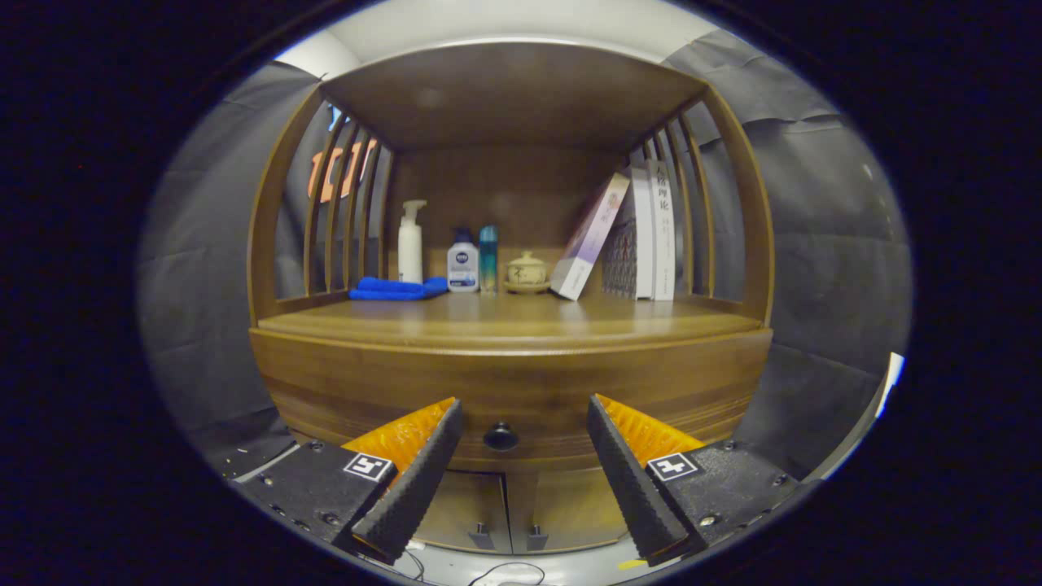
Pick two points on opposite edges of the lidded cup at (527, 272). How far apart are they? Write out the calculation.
True size ≈ 7.7 cm
Edge pixels: (507, 272), (548, 272)
Apparent size = 548 - 507 = 41 px
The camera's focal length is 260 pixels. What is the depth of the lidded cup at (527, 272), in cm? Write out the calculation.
Distance from the camera = focal length × true size / apparent size = 260 × 7.7 / 41 = 48.8 cm
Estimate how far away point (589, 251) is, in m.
0.392
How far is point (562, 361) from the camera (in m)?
0.157
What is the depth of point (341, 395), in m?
0.152
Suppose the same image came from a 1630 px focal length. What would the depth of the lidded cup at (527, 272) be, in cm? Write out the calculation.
Distance from the camera = focal length × true size / apparent size = 1630 × 7.7 / 41 = 306.1 cm
